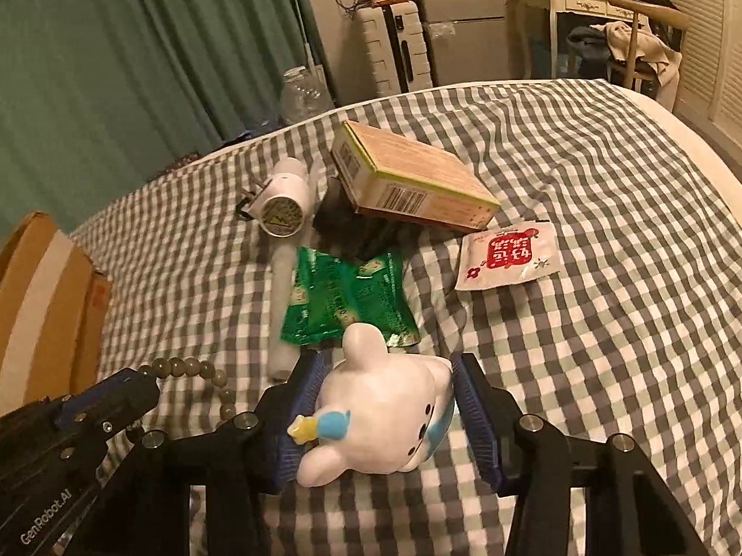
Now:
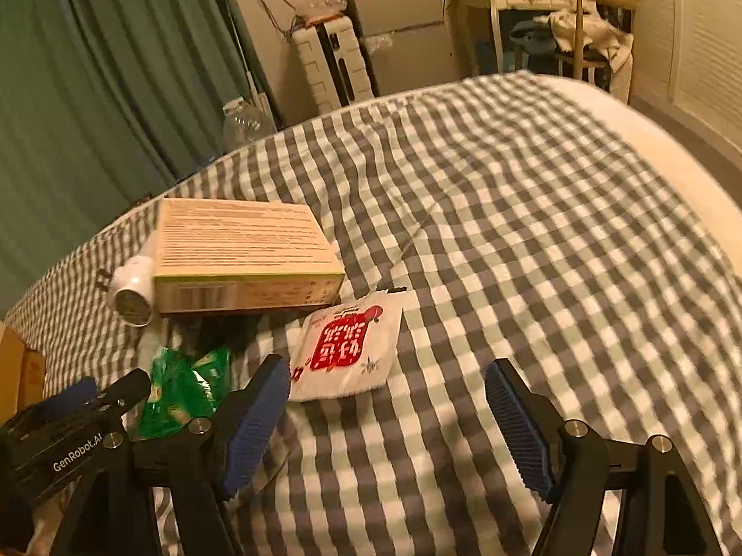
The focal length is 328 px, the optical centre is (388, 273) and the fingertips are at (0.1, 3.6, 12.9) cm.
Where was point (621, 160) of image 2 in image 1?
[678, 161]
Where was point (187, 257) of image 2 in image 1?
[394, 164]
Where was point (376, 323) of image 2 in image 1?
[536, 238]
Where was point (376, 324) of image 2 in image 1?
[537, 239]
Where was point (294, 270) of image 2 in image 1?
[471, 193]
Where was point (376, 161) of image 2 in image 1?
[501, 130]
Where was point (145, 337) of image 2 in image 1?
[280, 250]
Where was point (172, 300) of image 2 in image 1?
[380, 196]
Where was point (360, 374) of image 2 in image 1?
[535, 268]
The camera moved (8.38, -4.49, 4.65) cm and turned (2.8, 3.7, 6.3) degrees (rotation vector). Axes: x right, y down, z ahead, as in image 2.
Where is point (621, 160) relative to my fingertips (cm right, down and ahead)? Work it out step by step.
Match in image 1: (678, 161)
Lens distortion: too large to triangulate
Estimated depth ≈ 19.7 cm
Right of the camera ≈ 18.2 cm
Down from the camera ≈ -8.8 cm
Offset = (right, down, depth) - fingertips = (18.2, -8.8, 19.7) - (0.1, 3.6, 12.9) = (18.1, -12.4, 6.8) cm
Between the fingers? no
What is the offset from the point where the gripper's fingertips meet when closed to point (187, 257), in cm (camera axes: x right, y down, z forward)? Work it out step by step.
Match in image 1: (394, 164)
Lens distortion: too large to triangulate
Estimated depth ≈ 13.5 cm
Right of the camera ≈ -9.6 cm
Down from the camera ≈ -0.8 cm
Offset = (right, down, depth) - fingertips = (-9.6, -0.8, 13.5) - (0.1, 3.6, 12.9) = (-9.7, -4.4, 0.6) cm
Between the fingers? no
